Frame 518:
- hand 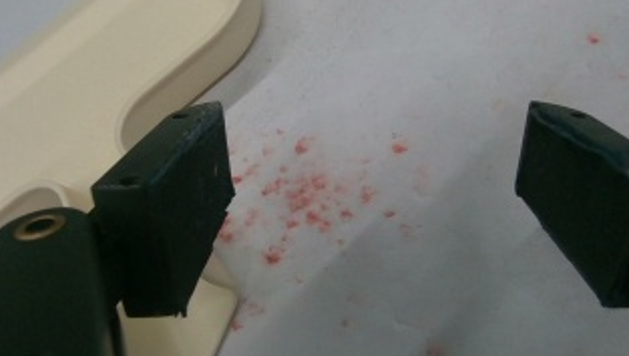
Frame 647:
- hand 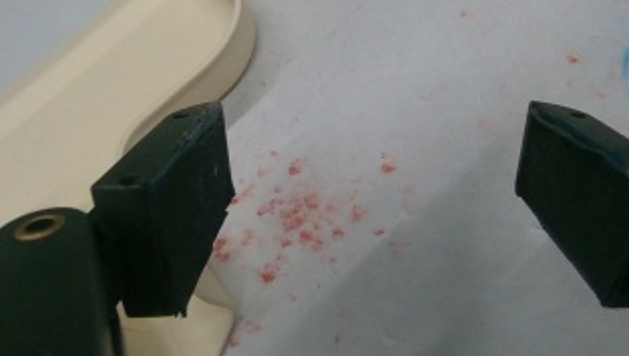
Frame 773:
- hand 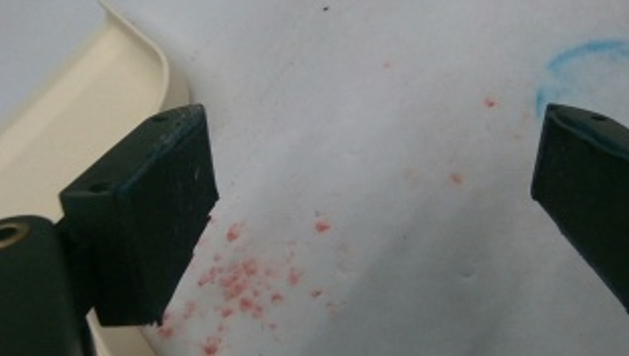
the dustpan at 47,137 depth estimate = 209 millimetres
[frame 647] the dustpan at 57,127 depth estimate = 200 millimetres
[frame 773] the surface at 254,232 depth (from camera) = 151 millimetres
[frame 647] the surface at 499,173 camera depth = 126 millimetres
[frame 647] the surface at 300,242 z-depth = 140 millimetres
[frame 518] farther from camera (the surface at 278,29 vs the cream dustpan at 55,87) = the cream dustpan at 55,87
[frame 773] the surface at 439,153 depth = 139 millimetres
